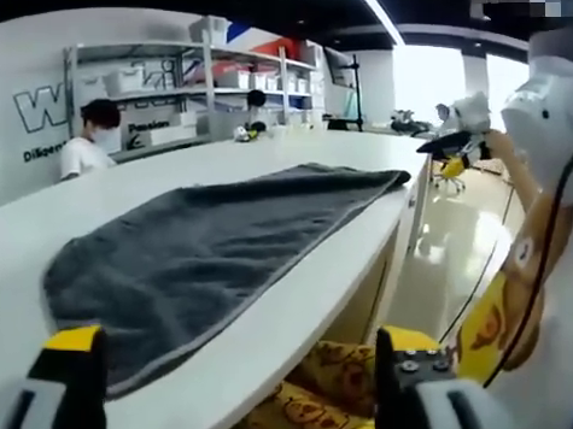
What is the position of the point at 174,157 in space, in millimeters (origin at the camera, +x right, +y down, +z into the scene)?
(-517, -270, 1080)

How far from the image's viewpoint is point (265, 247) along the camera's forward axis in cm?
31.1

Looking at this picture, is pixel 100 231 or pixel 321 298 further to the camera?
pixel 100 231

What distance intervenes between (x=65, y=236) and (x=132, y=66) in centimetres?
364.8

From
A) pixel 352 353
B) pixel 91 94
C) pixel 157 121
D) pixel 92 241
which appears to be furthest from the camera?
pixel 157 121

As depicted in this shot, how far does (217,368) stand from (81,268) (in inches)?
8.72

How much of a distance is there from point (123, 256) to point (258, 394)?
0.233 m

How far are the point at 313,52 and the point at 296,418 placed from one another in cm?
650.0

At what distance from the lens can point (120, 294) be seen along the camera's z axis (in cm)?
21.0

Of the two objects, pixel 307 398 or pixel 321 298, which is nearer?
pixel 321 298

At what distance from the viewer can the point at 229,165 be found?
2.665ft

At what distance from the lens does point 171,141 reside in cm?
273.6

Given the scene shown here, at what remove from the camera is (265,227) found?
0.363m

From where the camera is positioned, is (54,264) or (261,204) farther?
(261,204)

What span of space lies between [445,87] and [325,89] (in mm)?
2984

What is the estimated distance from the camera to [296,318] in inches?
8.26

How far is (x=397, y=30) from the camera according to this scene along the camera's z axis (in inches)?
169.70

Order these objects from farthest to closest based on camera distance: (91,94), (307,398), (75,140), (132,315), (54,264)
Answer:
1. (91,94)
2. (75,140)
3. (307,398)
4. (54,264)
5. (132,315)

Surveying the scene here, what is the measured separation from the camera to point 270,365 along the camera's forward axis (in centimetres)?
16.3

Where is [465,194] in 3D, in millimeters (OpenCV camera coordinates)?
(2776, -304, 3202)

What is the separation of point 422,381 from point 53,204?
34.97 inches

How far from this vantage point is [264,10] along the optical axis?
3.817 m

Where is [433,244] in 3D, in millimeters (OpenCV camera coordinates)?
(1307, 252, 1961)
